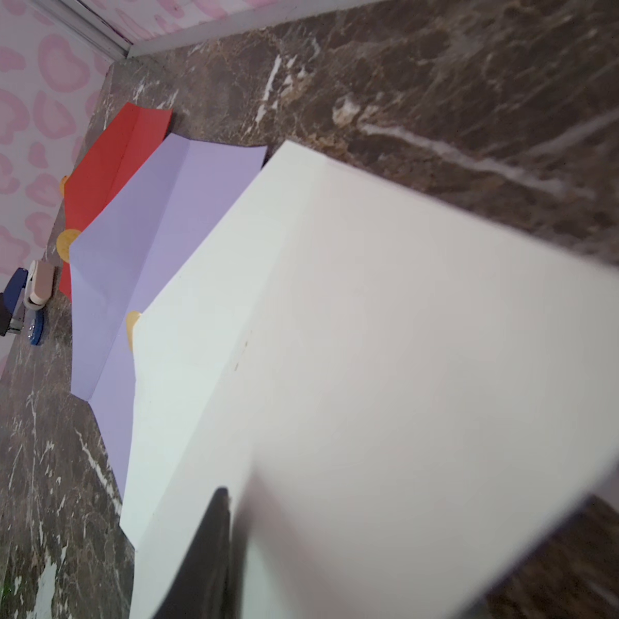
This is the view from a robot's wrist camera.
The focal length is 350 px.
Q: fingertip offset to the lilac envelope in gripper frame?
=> Travel 6.9 centimeters left, 4.0 centimeters up and 20.9 centimeters forward.
